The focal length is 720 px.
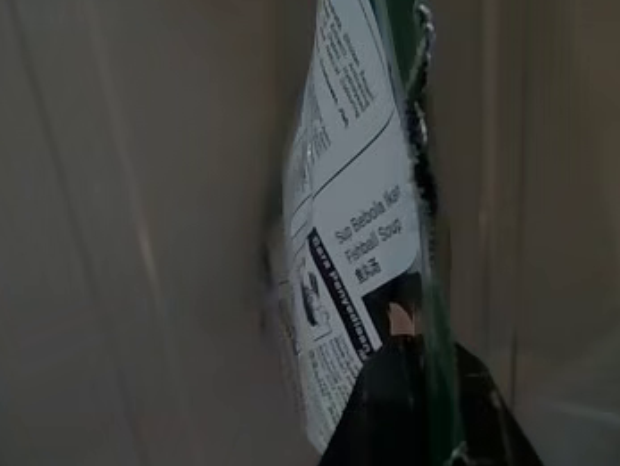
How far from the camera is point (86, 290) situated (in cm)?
23.9

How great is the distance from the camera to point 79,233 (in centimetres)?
23.1

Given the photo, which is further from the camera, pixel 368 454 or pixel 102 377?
pixel 102 377

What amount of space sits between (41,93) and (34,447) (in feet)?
0.397

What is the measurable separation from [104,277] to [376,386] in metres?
0.177

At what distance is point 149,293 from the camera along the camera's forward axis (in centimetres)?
25.0

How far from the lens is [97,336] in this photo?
24.7 cm

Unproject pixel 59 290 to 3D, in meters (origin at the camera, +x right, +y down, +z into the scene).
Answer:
(-0.080, 0.019, 0.235)

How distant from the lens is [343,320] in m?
0.137

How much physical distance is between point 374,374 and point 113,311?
0.589ft

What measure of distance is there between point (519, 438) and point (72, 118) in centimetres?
17.9

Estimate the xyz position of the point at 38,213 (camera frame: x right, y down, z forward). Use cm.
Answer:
(-8.2, -0.6, 22.3)

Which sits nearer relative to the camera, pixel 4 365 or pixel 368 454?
pixel 368 454

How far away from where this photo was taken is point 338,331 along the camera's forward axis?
0.459 feet

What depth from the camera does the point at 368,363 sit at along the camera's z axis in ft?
0.286

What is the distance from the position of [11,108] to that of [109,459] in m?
0.133

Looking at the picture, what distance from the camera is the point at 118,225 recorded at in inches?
9.30

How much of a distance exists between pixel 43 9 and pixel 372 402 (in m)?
0.168

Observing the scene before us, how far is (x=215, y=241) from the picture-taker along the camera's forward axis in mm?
254

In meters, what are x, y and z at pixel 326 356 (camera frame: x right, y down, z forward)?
(0.003, 0.026, 0.150)
